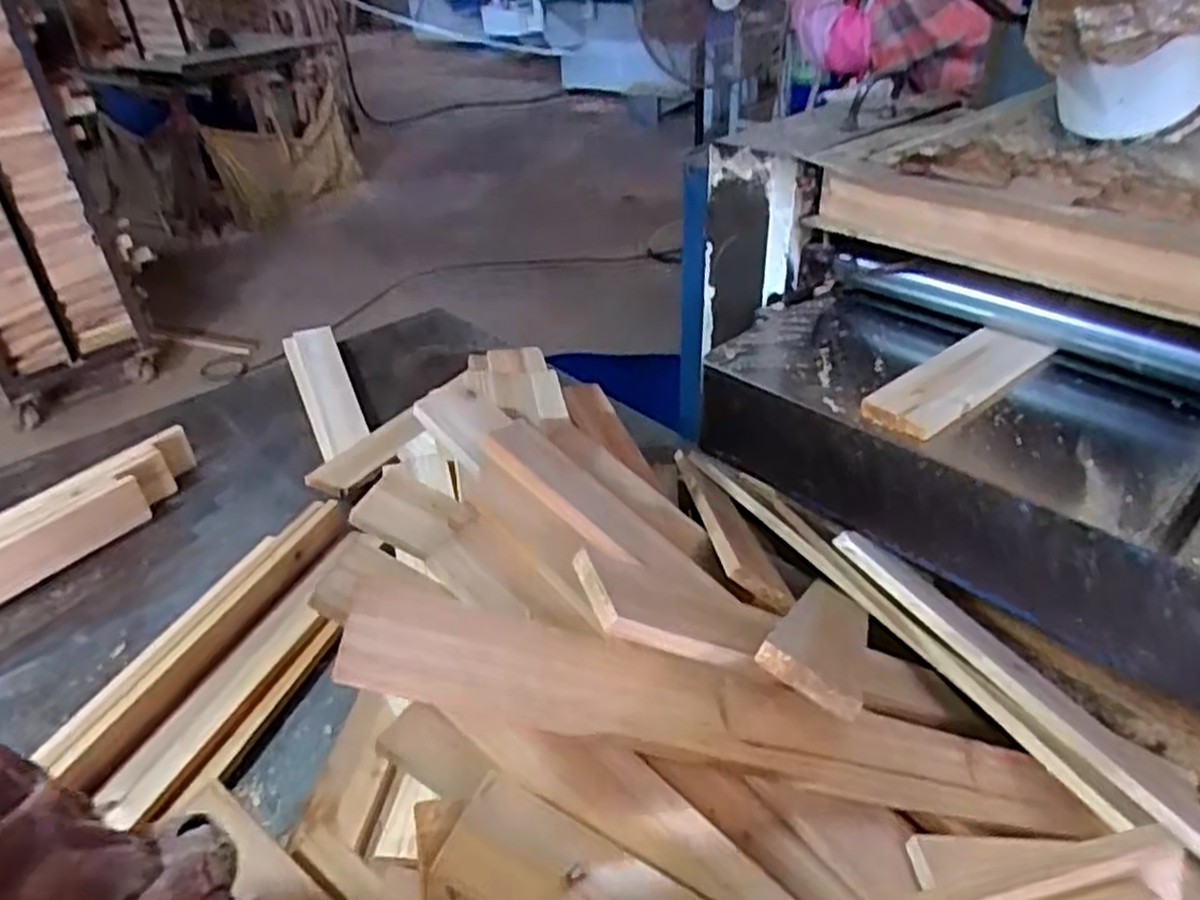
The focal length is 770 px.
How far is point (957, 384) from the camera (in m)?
0.766
